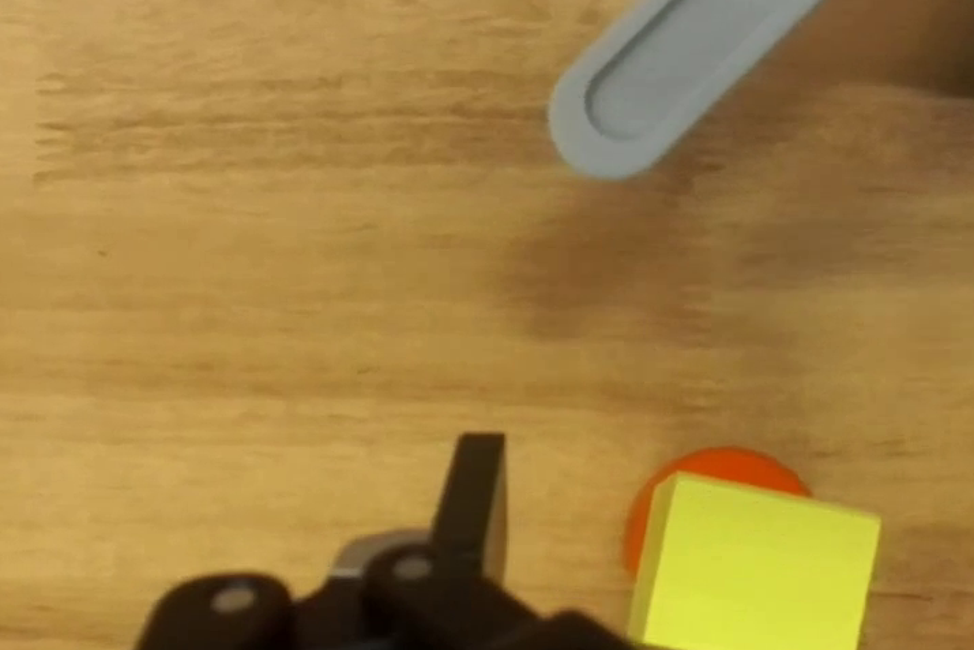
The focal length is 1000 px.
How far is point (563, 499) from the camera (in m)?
0.198
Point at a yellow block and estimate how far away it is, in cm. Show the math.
Pixel: (752, 585)
Opposite edges: (645, 554), (865, 600)
Size in pixels = sqrt((865 - 645)^2 + (600 - 554)^2) = 225 px
True size: about 3.6 cm
Depth = focal length * true size / size in pixels = 1000 * 3.6 / 225 = 16.0 cm
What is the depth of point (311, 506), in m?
0.197
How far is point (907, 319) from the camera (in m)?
0.201
